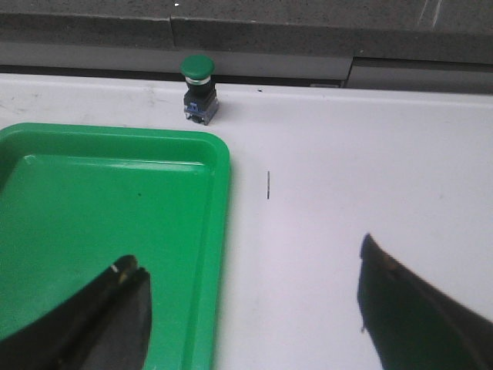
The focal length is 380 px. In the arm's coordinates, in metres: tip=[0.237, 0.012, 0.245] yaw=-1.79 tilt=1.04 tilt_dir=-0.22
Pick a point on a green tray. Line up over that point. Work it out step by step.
Green tray: pixel (91, 196)
Where the gripper would land: below the picture
Error right in the picture ~ -0.168 m
Error up in the picture ~ 0.188 m
Picture right, in the arm's axes = (cos(yaw), sin(yaw)) = (cos(-1.79), sin(-1.79)) = (-0.217, -0.976)
Picture up, in the arm's axes = (-sin(yaw), cos(yaw)) = (0.976, -0.217)
Move = error right * picture right + error up * picture up = -0.168 * (-0.217, -0.976) + 0.188 * (0.976, -0.217) = (0.220, 0.123) m
Target = tip + move = (0.237, 0.012) + (0.220, 0.123) = (0.457, 0.135) m
Length of the move = sqrt(0.220**2 + 0.123**2) = 0.252 m
Lined up before moving (within 0.02 m)? 0.252 >= 0.02, so no
